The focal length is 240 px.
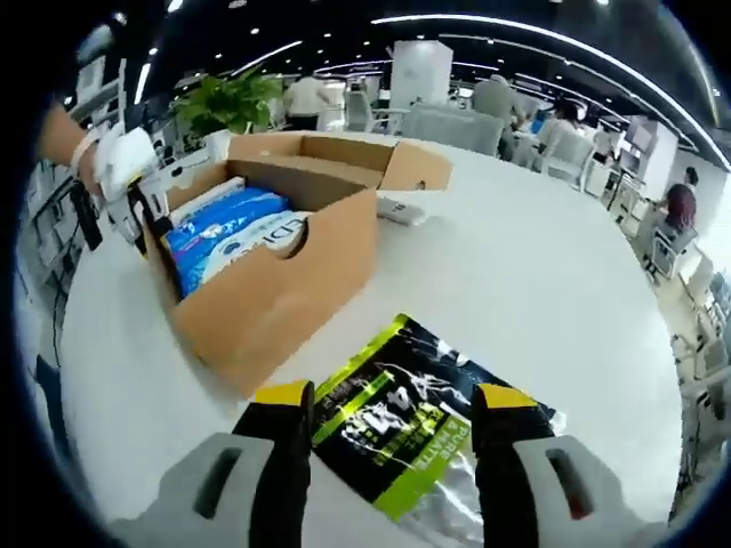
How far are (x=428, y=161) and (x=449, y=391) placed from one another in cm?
20.2

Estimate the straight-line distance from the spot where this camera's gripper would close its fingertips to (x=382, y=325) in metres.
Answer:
0.063

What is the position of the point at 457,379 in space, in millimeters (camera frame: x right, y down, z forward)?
(51, 70, 151)

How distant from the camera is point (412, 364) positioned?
16.0 cm

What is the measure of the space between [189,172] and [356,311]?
3.255 feet

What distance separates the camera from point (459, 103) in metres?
3.997

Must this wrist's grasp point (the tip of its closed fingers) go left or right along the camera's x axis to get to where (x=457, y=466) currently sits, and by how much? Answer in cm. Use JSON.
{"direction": "right", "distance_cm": 3.2}

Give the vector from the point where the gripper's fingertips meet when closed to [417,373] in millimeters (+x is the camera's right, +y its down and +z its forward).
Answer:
(12, 10, 27)

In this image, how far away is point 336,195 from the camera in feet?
0.626

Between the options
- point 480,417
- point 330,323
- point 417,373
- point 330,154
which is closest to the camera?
point 480,417

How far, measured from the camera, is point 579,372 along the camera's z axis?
14.6 centimetres

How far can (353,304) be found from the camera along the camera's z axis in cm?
20.2

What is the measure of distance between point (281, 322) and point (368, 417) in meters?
0.080

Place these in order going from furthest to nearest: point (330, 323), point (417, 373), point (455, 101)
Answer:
1. point (455, 101)
2. point (330, 323)
3. point (417, 373)

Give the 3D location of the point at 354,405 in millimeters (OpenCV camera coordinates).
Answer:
(-18, 80, 136)

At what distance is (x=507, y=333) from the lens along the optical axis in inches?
7.13

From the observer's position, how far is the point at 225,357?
0.108m

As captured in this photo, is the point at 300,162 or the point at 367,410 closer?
the point at 367,410

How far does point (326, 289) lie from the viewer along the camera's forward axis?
16.8cm

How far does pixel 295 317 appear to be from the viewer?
5.94 inches

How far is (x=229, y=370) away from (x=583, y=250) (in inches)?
18.06

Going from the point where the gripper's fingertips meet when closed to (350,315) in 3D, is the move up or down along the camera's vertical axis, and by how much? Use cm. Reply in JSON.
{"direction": "up", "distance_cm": 2.5}

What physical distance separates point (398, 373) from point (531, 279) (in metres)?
0.186

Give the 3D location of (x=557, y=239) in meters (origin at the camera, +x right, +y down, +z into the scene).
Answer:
(0.275, -0.062, 0.306)

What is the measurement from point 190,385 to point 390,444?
0.149m

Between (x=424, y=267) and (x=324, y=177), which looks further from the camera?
(x=424, y=267)

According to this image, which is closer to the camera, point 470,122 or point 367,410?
point 367,410
